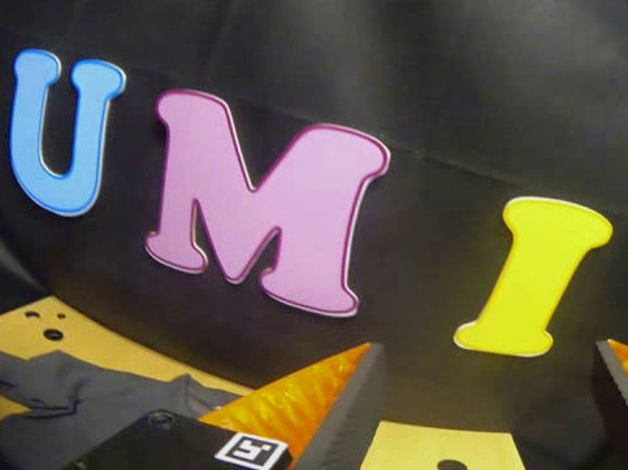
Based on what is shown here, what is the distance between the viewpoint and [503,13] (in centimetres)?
44.8

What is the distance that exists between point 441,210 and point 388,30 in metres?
0.293

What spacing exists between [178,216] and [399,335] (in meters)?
0.393

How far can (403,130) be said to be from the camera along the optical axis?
1.731 ft

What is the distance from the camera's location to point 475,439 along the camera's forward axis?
0.718 meters

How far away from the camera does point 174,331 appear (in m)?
0.753

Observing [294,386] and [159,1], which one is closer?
[294,386]

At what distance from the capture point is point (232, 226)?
61.7 cm

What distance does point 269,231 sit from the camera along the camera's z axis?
0.609 meters

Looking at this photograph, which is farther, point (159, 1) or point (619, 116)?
point (159, 1)

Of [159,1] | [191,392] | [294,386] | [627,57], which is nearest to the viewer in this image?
[294,386]

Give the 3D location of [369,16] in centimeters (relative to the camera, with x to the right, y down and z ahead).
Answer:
(5.5, -33.7, 50.1)

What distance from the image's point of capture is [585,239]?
50.0 cm

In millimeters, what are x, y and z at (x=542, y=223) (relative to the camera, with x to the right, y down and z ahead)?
(308, -11, 507)

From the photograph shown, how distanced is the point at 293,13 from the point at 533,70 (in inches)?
14.12

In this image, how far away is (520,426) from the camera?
2.220 ft

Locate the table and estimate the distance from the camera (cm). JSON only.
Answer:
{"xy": [429, 457], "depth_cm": 66.8}

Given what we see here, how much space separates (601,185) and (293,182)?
437 mm
